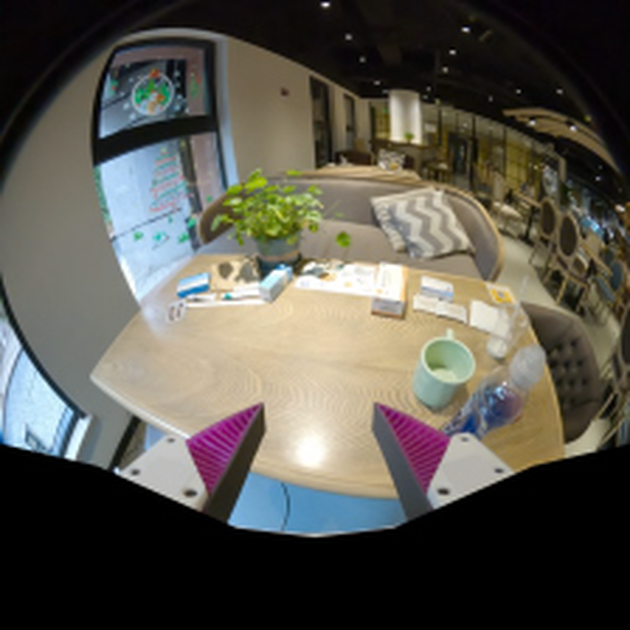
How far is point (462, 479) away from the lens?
62 mm

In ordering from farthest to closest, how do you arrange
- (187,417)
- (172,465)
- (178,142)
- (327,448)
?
(178,142) → (187,417) → (327,448) → (172,465)

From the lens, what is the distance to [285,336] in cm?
52.6

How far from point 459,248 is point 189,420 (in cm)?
141.4

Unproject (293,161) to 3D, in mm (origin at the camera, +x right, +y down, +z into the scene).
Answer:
(-274, -1838, 2558)

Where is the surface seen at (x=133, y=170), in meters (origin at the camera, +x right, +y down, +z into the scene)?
(-1.007, -0.790, 0.863)

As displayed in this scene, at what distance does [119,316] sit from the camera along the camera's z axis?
802mm

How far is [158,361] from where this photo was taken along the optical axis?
0.476 m

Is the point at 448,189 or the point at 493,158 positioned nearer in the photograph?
the point at 448,189

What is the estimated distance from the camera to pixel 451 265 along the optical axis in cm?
112.4

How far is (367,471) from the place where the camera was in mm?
303

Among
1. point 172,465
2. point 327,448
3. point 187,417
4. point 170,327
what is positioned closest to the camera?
point 172,465

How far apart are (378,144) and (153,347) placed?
4.625m

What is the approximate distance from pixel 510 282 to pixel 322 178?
6.915 ft

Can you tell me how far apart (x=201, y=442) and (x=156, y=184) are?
156.1 cm

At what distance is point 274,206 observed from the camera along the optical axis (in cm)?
58.8

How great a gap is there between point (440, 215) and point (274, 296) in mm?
1098

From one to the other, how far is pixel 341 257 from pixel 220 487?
3.969ft

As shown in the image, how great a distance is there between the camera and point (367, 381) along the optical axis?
42.9 centimetres

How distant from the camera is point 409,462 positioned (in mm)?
82

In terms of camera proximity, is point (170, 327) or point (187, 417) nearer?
point (187, 417)

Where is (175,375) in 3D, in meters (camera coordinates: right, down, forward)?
(-0.298, 0.131, 0.448)

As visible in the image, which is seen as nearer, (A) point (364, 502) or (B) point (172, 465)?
(B) point (172, 465)
